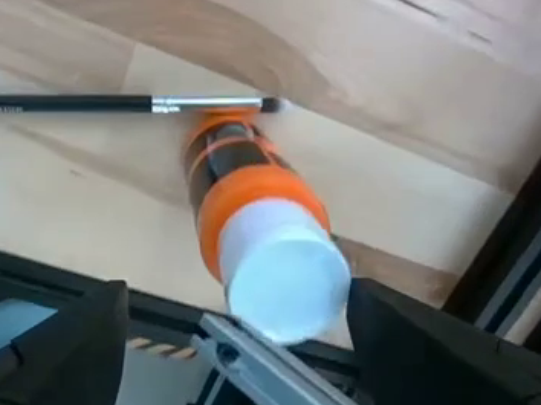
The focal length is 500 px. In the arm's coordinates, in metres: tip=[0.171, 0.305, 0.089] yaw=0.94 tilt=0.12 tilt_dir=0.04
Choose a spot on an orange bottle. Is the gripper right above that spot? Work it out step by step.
Orange bottle: pixel (260, 231)
Where the gripper would land: (250, 304)
Gap right in the picture ≈ 0.002 m
Gap up in the picture ≈ 0.015 m
Picture right, in the arm's axes = (cos(yaw), sin(yaw)) = (cos(0.94), sin(0.94)) = (0.590, 0.808)
Picture up, in the arm's axes = (-sin(yaw), cos(yaw)) = (-0.808, 0.590)
Move = gap right × picture right + gap up × picture up = 0.002 × (0.590, 0.808) + 0.015 × (-0.808, 0.590) = (-0.011, 0.010) m
Target = tip + move = (0.171, 0.305) + (-0.011, 0.010) = (0.160, 0.315) m
Length of the move = √((-0.011)² + 0.010²) = 0.015 m
Lined up (within 0.02 m)? 0.015 < 0.02, so yes
